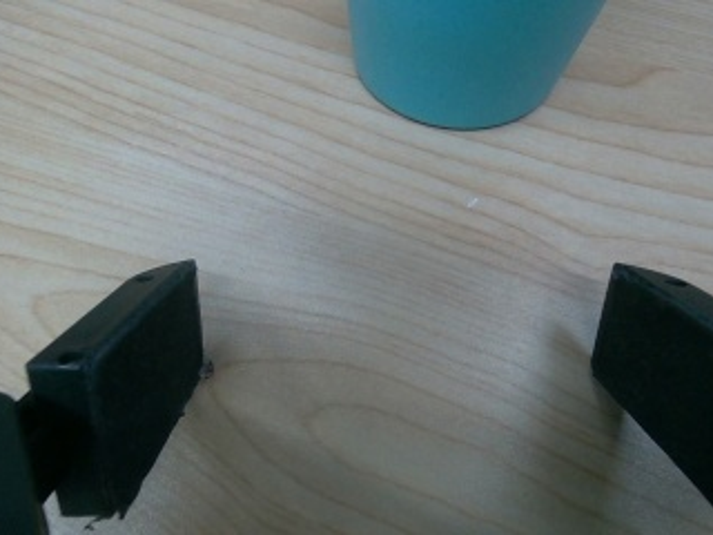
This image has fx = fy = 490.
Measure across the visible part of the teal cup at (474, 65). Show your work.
True span ≈ 5.3 cm
Edge pixels: (355, 65), (567, 65)
Apparent span = 567 - 355 = 212 px
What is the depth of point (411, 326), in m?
0.104
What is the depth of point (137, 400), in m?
0.067
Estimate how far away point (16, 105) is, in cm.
13.5
